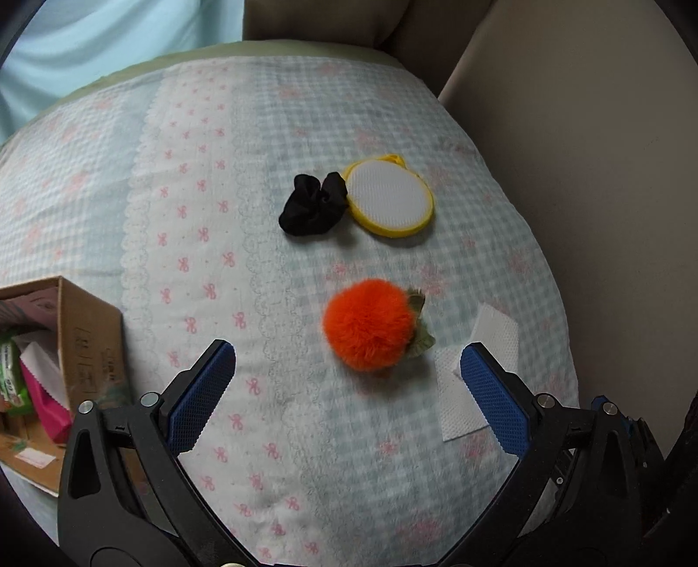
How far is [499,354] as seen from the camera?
0.843ft

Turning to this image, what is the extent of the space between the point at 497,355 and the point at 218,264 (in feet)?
1.018

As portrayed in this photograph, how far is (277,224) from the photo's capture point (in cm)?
27.0

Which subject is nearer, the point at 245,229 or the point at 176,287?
the point at 176,287

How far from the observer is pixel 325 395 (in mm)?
219

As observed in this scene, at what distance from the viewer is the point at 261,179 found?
28.5 cm

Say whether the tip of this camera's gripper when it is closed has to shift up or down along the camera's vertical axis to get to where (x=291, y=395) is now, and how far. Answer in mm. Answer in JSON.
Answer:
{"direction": "down", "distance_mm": 78}

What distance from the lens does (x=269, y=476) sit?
0.176 meters

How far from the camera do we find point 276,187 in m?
0.286

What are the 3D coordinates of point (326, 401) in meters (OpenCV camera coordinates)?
(-0.021, 0.119, 0.217)

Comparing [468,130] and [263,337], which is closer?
[263,337]

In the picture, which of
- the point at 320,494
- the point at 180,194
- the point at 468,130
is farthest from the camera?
the point at 468,130

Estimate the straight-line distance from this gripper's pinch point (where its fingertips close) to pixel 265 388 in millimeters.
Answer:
129

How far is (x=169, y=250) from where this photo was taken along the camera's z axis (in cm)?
23.0

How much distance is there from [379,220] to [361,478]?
26.0 centimetres

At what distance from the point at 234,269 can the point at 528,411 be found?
24.9cm

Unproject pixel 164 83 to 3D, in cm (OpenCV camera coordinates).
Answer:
(-33.0, -32.5, 30.6)

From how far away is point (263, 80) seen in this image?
35.3 centimetres

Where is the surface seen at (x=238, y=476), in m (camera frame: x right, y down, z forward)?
(-0.098, 0.185, 0.168)

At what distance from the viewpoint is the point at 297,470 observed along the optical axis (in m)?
0.183

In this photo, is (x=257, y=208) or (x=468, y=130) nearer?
(x=257, y=208)

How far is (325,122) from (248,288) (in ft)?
0.839

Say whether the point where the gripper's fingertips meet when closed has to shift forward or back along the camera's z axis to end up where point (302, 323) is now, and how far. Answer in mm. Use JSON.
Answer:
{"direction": "forward", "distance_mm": 109}

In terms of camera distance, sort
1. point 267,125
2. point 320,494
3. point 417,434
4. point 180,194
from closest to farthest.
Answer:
point 320,494
point 417,434
point 180,194
point 267,125

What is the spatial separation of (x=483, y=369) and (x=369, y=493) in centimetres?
20.1

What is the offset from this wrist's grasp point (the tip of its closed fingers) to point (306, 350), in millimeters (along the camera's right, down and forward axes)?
(-38, 40, 100)

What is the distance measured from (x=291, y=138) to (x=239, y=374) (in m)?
0.285
